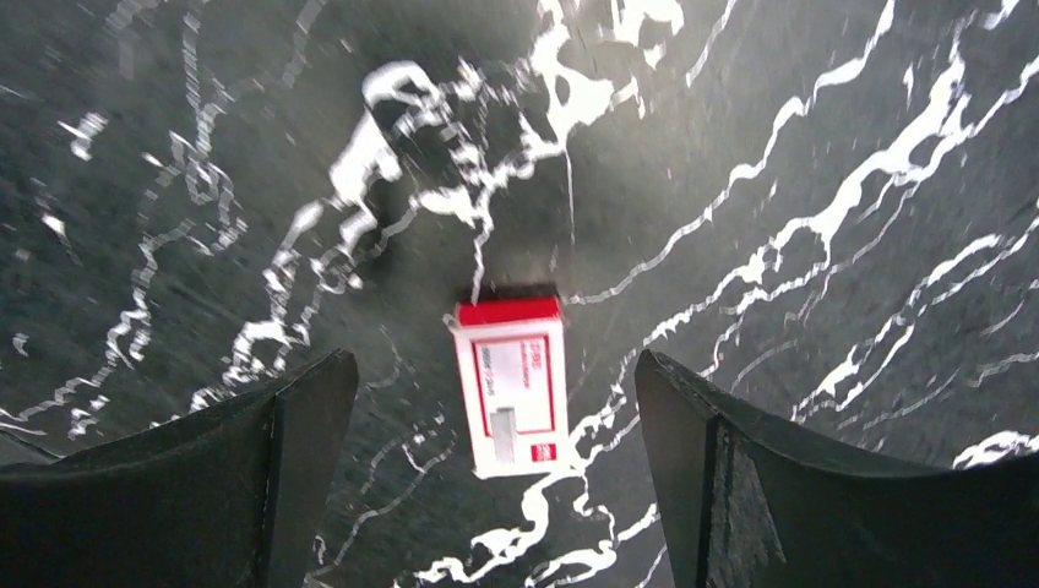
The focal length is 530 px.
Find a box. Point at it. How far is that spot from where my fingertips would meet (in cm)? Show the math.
Where the fingertips would meet: pixel (492, 362), depth ≈ 14.9 cm
Box: pixel (506, 331), depth ≈ 18.1 cm
Forward = object depth - fingertip depth = 18.1 - 14.9 = 3.2 cm
Right of the fingertips ≈ 0.3 cm
Down from the fingertips ≈ -0.7 cm
Total distance = √(forward² + right² + down²) = √(3.2² + 0.3² + (-0.7)²) = 3.3 cm
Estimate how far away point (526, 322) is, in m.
0.181
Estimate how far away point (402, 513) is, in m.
0.238
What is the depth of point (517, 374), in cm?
18.9
